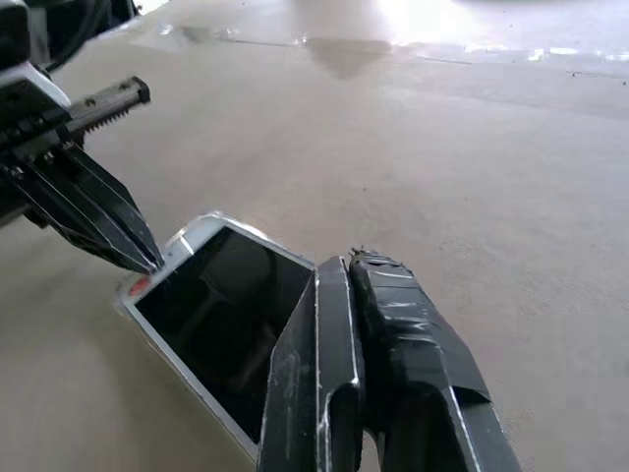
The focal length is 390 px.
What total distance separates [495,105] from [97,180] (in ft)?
0.67

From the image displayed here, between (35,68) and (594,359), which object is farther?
(35,68)

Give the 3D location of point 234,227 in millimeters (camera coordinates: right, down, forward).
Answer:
(-36, -4, 187)

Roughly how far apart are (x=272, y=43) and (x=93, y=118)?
23.2cm

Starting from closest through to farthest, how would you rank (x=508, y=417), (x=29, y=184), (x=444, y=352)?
1. (x=444, y=352)
2. (x=508, y=417)
3. (x=29, y=184)

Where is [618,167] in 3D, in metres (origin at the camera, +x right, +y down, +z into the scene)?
(0.128, -0.028, 0.158)

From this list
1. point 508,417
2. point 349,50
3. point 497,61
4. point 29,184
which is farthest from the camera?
point 349,50

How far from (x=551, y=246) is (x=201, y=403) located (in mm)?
135

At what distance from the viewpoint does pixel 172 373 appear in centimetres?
13.9

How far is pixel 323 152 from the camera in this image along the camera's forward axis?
0.22 m

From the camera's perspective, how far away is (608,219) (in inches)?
5.60

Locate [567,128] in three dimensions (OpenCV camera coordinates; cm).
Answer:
(12.3, -5.1, 18.3)

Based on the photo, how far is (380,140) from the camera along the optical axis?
21.3cm

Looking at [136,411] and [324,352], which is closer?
[324,352]

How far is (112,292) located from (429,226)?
0.472 ft

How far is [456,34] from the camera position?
0.28 metres

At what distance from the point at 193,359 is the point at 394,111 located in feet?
0.57

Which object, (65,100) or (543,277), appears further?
(65,100)

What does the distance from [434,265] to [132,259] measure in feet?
0.39

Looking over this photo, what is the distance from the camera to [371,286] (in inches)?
2.93

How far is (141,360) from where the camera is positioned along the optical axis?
0.15 meters

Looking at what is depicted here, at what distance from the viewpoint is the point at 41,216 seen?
0.16 metres

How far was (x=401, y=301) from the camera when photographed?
7.1 centimetres
